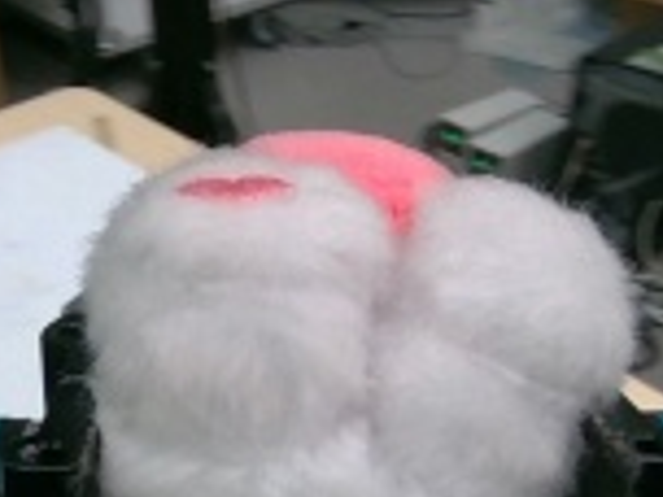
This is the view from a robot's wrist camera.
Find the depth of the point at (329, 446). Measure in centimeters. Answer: 8.2
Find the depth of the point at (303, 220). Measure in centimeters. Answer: 8.8
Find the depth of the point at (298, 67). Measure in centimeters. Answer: 252.0
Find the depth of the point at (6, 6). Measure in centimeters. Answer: 251.6
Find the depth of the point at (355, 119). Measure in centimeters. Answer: 226.3
